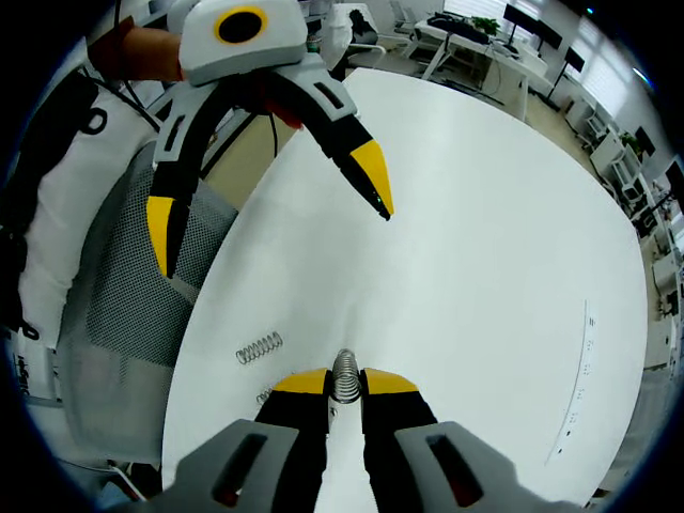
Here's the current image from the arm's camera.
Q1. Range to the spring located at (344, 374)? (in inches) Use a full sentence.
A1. In camera coordinates, the spring located at (344, 374) has a depth of 4.1 in.

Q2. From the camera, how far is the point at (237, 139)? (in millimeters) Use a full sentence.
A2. Along the camera's viewing axis, the point at (237, 139) is 1420 mm out.

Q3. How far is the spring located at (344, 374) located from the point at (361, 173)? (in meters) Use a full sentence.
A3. A string stretched from the spring located at (344, 374) to the point at (361, 173) would measure 0.111 m.

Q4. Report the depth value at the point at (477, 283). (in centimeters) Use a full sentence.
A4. The range from the camera to the point at (477, 283) is 23.4 cm.

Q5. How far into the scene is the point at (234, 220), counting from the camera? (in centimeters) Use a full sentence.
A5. From the viewpoint of this photo, the point at (234, 220) is 27.8 cm away.

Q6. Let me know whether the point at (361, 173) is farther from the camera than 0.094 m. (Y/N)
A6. Y.

